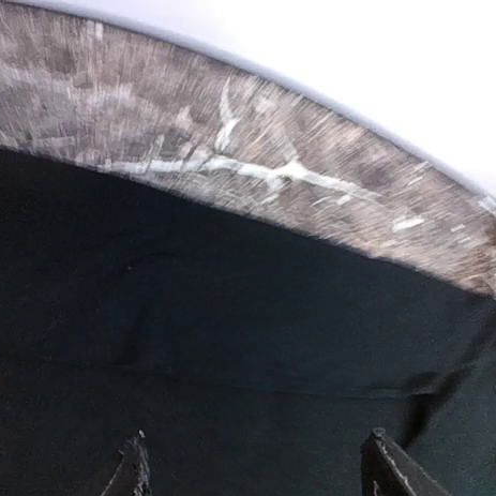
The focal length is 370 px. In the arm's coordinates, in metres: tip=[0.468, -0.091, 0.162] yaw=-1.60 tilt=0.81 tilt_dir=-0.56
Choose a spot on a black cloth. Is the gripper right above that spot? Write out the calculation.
Black cloth: pixel (103, 307)
Where the gripper would land: (148, 395)
Gap right in the image ~ -0.030 m
Gap up in the image ~ 0.056 m
Image right, in the arm's axes = (cos(yaw), sin(yaw)) = (cos(-1.60), sin(-1.60)) = (-0.029, -1.000)
Image up, in the arm's axes = (-sin(yaw), cos(yaw)) = (1.000, -0.029)
Move = gap right * image right + gap up * image up = -0.030 * (-0.029, -1.000) + 0.056 * (1.000, -0.029) = (0.057, 0.028) m
New position = tip + move = (0.468, -0.091) + (0.057, 0.028) = (0.525, -0.063) m
Length of the move = sqrt(0.057**2 + 0.028**2) = 0.064 m
Lined up (within 0.02 m)? 0.064 >= 0.02, so no
